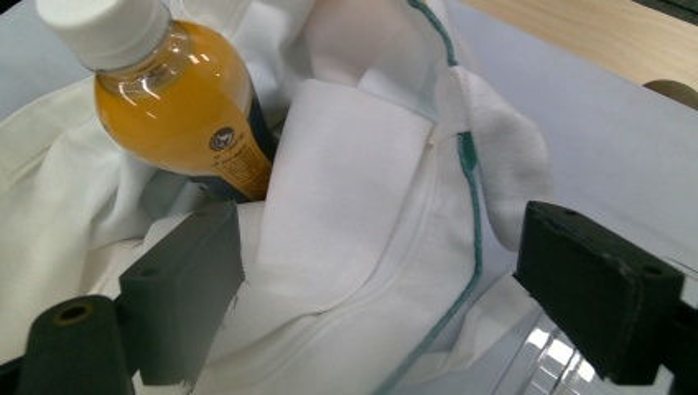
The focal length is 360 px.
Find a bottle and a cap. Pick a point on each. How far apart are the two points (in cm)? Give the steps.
Bottle: at (175, 97), depth ≈ 12.3 cm
Cap: at (112, 30), depth ≈ 10.0 cm
Gap in the image plane ≈ 1.4 cm
Depth gap = 12.3 - 10.0 = 2.3 cm
Straight-line distance = sqrt(gap in the image plane^2 + depth gap^2) = sqrt(1.4^2 + 2.3^2) = 2.7 cm
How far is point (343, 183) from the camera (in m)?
0.159
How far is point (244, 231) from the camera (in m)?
0.174
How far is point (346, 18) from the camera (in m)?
0.205
